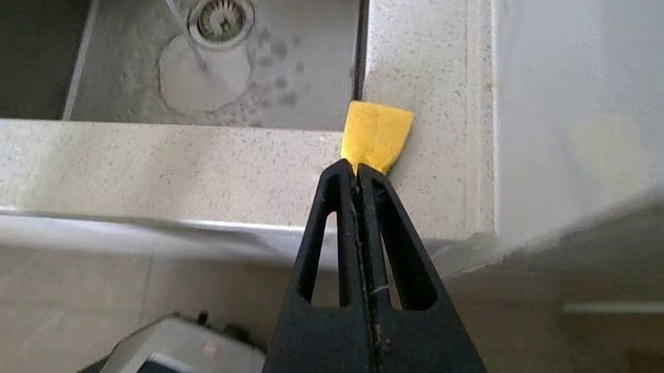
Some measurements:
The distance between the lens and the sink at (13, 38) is 0.61 m.
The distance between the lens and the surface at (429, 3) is 0.47 m.
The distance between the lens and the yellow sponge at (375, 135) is 0.42 m.
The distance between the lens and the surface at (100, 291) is 1.33 m.
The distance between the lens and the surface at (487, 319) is 1.28 m.
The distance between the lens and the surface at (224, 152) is 0.46 m.
